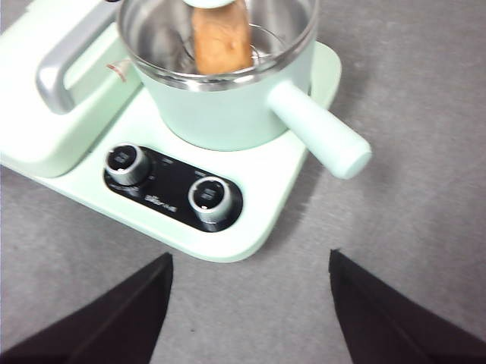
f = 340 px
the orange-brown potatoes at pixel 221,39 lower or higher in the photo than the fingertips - higher
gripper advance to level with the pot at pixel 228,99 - 6.0 inches
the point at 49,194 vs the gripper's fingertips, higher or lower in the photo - higher
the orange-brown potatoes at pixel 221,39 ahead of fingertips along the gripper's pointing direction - 7.1 inches
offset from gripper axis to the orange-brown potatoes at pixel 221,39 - left by 0.9 inches, up by 3.1 inches
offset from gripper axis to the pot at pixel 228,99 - left by 0.6 inches, up by 1.5 inches
